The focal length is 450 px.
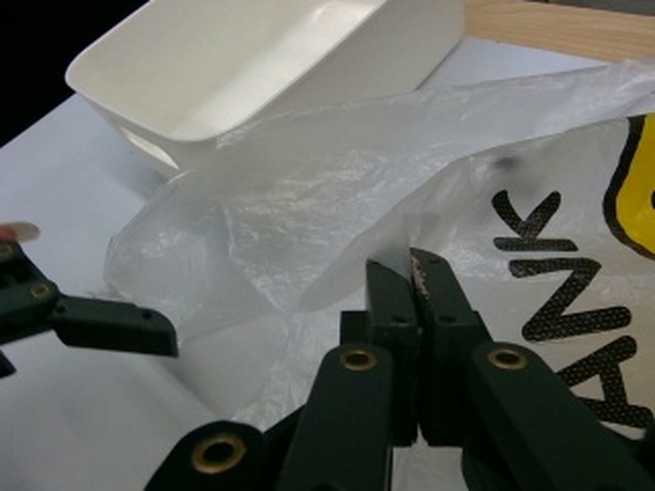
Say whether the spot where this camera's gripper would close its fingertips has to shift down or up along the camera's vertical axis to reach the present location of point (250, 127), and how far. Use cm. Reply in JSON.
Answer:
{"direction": "up", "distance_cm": 6.9}

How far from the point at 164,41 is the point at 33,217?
191mm

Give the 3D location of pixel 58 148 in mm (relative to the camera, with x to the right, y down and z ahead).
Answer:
(-268, -97, 462)

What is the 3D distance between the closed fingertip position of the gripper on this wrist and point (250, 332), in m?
0.176

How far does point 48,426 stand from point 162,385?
0.075 meters

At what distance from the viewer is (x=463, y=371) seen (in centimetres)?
7.5

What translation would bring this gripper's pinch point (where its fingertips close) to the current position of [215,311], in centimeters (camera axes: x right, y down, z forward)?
(-8.3, 3.3, 15.8)

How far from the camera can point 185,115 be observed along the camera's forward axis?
16.34 inches

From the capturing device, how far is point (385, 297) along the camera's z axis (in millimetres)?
88

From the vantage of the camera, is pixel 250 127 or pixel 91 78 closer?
pixel 250 127

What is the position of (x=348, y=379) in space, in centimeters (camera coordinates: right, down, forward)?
(0.3, 2.0, 6.5)

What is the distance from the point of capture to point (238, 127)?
23.8 cm

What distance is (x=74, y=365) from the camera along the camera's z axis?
11.72 inches

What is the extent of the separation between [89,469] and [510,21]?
0.466 metres

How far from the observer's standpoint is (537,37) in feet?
1.224

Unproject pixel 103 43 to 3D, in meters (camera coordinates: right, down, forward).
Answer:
(-0.169, -0.153, 0.348)

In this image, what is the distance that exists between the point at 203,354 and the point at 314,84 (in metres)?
0.171

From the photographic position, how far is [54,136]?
48.0 cm

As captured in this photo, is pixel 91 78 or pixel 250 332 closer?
pixel 250 332

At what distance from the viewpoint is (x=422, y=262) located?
0.104 m

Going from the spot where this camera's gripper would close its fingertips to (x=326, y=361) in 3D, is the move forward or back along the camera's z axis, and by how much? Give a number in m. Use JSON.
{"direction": "back", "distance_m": 0.042}

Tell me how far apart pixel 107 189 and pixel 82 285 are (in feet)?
0.328

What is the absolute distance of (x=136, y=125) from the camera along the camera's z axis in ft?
0.864

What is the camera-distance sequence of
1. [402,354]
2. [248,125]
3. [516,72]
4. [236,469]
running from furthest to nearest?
[516,72]
[248,125]
[402,354]
[236,469]

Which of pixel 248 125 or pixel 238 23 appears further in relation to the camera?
pixel 238 23

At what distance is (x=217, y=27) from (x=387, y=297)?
398 mm

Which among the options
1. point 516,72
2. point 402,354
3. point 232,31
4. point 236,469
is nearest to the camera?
point 236,469
